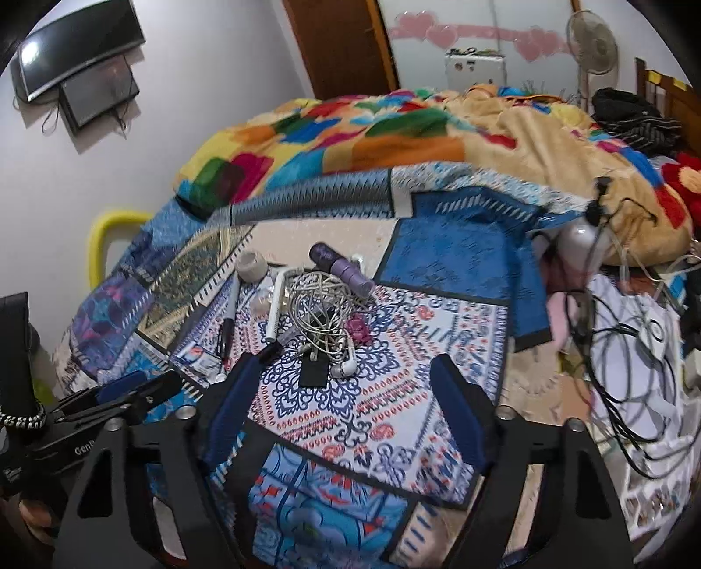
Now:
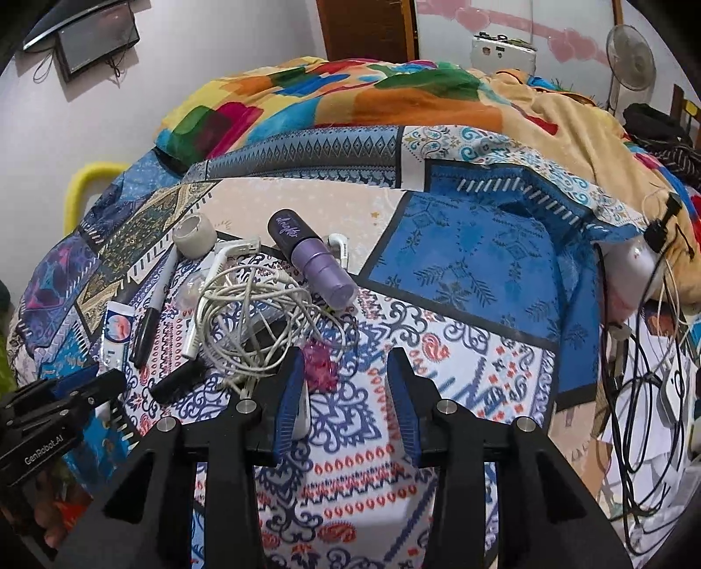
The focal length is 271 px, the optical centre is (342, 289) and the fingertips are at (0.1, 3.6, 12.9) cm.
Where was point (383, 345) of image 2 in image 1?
[393, 315]
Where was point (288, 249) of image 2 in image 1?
[327, 267]
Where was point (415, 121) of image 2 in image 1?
[399, 162]
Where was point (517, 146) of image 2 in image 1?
[477, 170]
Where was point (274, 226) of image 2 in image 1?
[315, 254]
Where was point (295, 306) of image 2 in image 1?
[342, 296]
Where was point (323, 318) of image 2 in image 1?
[355, 305]
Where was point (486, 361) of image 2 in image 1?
[458, 316]
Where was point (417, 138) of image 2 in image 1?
[402, 176]
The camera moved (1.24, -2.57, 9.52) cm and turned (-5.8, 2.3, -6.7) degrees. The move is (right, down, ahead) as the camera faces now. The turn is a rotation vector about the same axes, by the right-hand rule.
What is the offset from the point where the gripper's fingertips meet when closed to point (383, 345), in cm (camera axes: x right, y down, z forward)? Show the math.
Match in image 1: (393, 315)
Lens distortion: small
Corrected for the turn = (393, 315) rotated by (5.8, -2.3, 6.7) degrees = (380, 293)
Disparity in y = 293 - 345 = -52 px
Pixels from centre = 293 - 289 = 4 px
Depth = (focal length × move down - pixels from centre × move ahead) / disparity = (271 × (-2.57) - 4 × 9.52) / (-52) = (-696.47 - 38.08) / (-52) = -734.55 / (-52) = 14.1 cm
Right of the camera = (x - centre x) × depth / focal length = (383 - 342) × 14.1 / 271 = 2.1 cm
Down from the camera = (y - centre y) × depth / focal length = (345 - 289) × 14.1 / 271 = 2.9 cm
Offset = (right, down, depth) - fingertips = (2.1, 2.9, 14.1) - (0.1, 3.6, 12.9) = (2.0, -0.7, 1.2) cm
If I closed now, would that point be between the fingertips? maybe
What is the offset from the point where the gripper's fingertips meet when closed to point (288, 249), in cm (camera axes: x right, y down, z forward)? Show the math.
Match in image 1: (327, 267)
Lens distortion: small
Corrected for the turn = (327, 267) rotated by (5.8, -2.3, 6.7) degrees = (320, 237)
Disparity in x = 320 - 288 = 32 px
Pixels from centre = 320 - 342 = -22 px
Depth = (focal length × move right - pixels from centre × move ahead) / disparity = (271 × 1.24 - (-22) × 9.52) / 32 = (336.04 - (-209.44)) / 32 = 545.48 / 32 = 17.0 cm
Right of the camera = (x - centre x) × depth / focal length = (288 - 342) × 17.0 / 271 = -3.4 cm
Down from the camera = (y - centre y) × depth / focal length = (249 - 289) × 17.0 / 271 = -2.5 cm
Offset = (right, down, depth) - fingertips = (-3.4, -2.5, 17.0) - (0.1, 3.6, 12.9) = (-3.5, -6.1, 4.1) cm
If I closed now, would that point be between the fingertips? no
